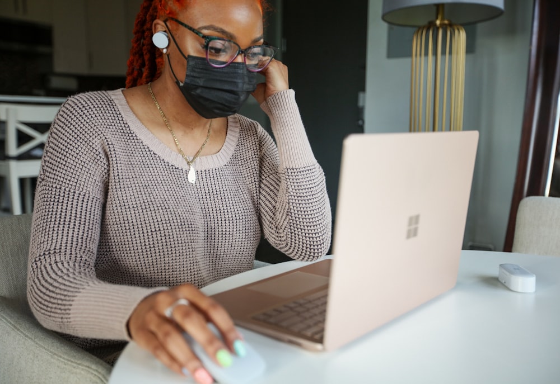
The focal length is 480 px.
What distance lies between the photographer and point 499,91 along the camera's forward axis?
8.55ft

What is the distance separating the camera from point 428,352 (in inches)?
23.2

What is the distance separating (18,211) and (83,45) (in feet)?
8.76

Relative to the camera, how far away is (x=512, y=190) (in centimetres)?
262

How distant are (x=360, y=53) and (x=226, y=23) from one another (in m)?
2.69

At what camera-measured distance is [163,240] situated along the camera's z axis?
0.94 metres

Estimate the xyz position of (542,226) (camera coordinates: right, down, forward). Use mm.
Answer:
(709, 94, 1309)

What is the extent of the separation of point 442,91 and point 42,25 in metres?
3.90

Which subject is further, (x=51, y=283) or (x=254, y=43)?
(x=254, y=43)

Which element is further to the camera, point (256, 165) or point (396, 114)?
point (396, 114)

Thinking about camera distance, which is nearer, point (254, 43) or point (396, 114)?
point (254, 43)

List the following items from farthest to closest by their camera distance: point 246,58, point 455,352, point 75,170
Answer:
point 246,58
point 75,170
point 455,352

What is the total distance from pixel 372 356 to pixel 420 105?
197 cm

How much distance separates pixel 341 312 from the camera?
0.54m

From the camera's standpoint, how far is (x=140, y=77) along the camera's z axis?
1.25 metres

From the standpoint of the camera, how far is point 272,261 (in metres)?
2.82

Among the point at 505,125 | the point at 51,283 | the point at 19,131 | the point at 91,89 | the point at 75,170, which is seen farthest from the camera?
the point at 91,89

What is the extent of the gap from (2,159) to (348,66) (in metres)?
2.70

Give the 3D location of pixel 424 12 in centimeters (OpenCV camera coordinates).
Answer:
(69, -87, 232)

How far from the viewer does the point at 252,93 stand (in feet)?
3.70

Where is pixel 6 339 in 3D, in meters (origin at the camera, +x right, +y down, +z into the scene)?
(-0.47, 0.25, 0.83)

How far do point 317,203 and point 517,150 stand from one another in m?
1.98

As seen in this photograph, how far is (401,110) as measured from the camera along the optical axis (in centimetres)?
300
